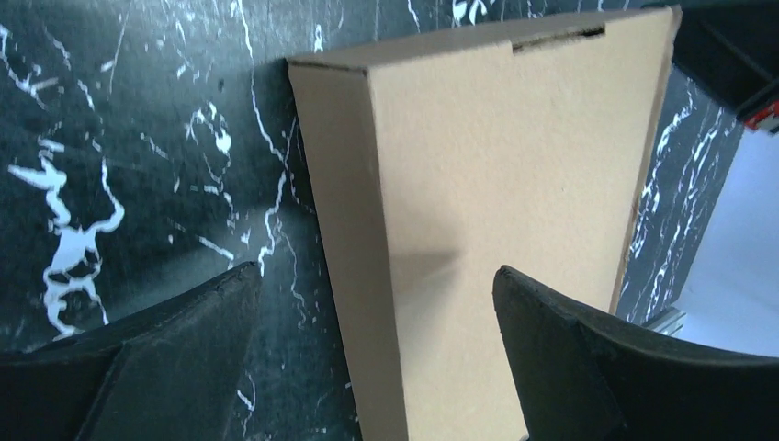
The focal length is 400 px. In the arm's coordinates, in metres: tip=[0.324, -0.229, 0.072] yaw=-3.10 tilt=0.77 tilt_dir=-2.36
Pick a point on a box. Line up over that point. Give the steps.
Box: pixel (477, 126)
Spot straight below the gripper: (374, 270)
Gap right in the picture ≈ 0.038 m
Gap up in the picture ≈ 0.051 m
Picture right, in the arm's axes = (cos(yaw), sin(yaw)) = (cos(-3.10), sin(-3.10)) = (-0.999, -0.042)
Picture up, in the arm's axes = (-sin(yaw), cos(yaw)) = (0.042, -0.999)
Move = gap right × picture right + gap up × picture up = 0.038 × (-0.999, -0.042) + 0.051 × (0.042, -0.999) = (-0.036, -0.053) m
Target = tip + move = (0.324, -0.229) + (-0.036, -0.053) = (0.288, -0.282) m
Distance to move = √((-0.036)² + (-0.053)²) = 0.064 m
Lined up before the move (within 0.02 m)? 0.064 ≥ 0.02, so no
